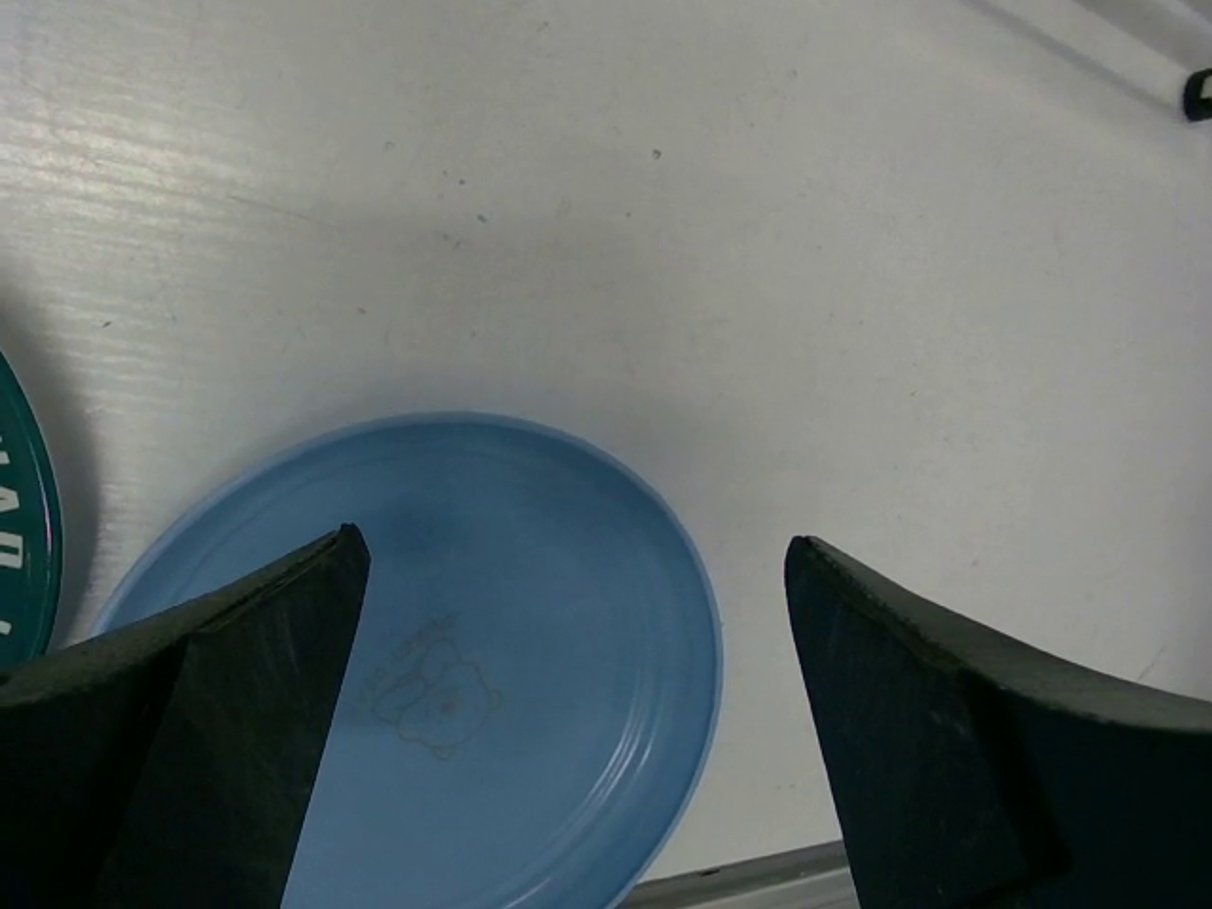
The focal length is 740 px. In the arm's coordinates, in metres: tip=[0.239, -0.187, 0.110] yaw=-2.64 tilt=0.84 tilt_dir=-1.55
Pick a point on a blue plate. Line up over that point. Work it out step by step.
Blue plate: at (523, 724)
Going straight down, the gripper lands at: (452, 473)
Offset right in the image ≈ 0.025 m
Offset up in the image ≈ -0.094 m
Image right, in the arm's axes = (cos(yaw), sin(yaw)) = (cos(-2.64), sin(-2.64)) = (-0.877, -0.481)
Image up, in the arm's axes = (-sin(yaw), cos(yaw)) = (0.481, -0.877)
Move = offset right · image right + offset up · image up = 0.025 · (-0.877, -0.481) + (-0.094) · (0.481, -0.877) = (-0.067, 0.070) m
New position = tip + move = (0.239, -0.187) + (-0.067, 0.070) = (0.172, -0.117) m
Length of the move = √((-0.067)² + 0.070²) = 0.097 m
Lined up before moving (within 0.02 m)? 0.097 ≥ 0.02, so no
